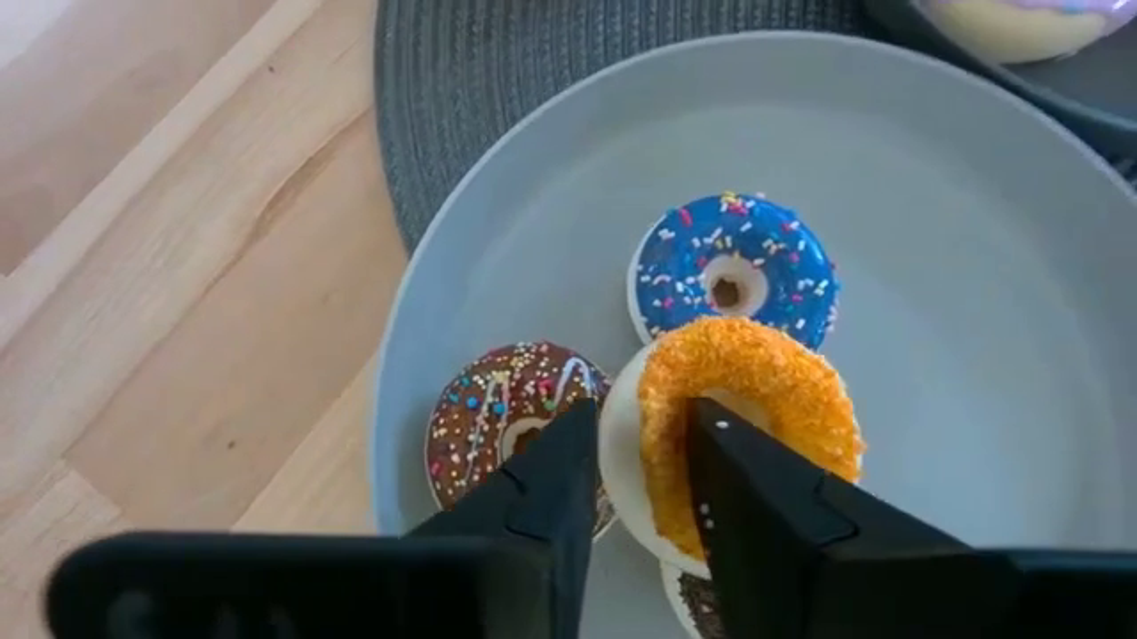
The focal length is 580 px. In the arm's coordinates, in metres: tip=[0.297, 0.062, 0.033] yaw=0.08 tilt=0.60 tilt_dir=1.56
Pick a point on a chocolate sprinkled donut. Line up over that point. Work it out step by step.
Chocolate sprinkled donut: at (498, 418)
Where the gripper would land: (626, 426)
Error right in the picture ~ -0.025 m
Error up in the picture ~ 0.003 m
Picture right, in the arm's axes = (cos(yaw), sin(yaw)) = (cos(0.08), sin(0.08)) = (0.997, 0.080)
Picture up, in the arm's axes = (-sin(yaw), cos(yaw)) = (-0.080, 0.997)
Move = error right * picture right + error up * picture up = -0.025 * (0.997, 0.080) + 0.003 * (-0.080, 0.997) = (-0.025, 0.001) m
Goal = tip + move = (0.297, 0.062) + (-0.025, 0.001) = (0.272, 0.063) m
Distance to move = sqrt((-0.025)**2 + 0.001**2) = 0.025 m
Lined up to begin with (within 0.02 m)? 0.025 >= 0.02, so no
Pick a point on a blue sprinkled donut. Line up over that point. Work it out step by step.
Blue sprinkled donut: at (732, 267)
Where the gripper would land: (626, 426)
Error right in the picture ~ 0.027 m
Error up in the picture ~ 0.037 m
Picture right, in the arm's axes = (cos(yaw), sin(yaw)) = (cos(0.08), sin(0.08)) = (0.997, 0.080)
Picture up, in the arm's axes = (-sin(yaw), cos(yaw)) = (-0.080, 0.997)
Move = error right * picture right + error up * picture up = 0.027 * (0.997, 0.080) + 0.037 * (-0.080, 0.997) = (0.024, 0.039) m
Goal = tip + move = (0.297, 0.062) + (0.024, 0.039) = (0.321, 0.101) m
Distance to move = sqrt(0.024**2 + 0.039**2) = 0.046 m
Lined up to begin with (within 0.02 m)? 0.046 >= 0.02, so no
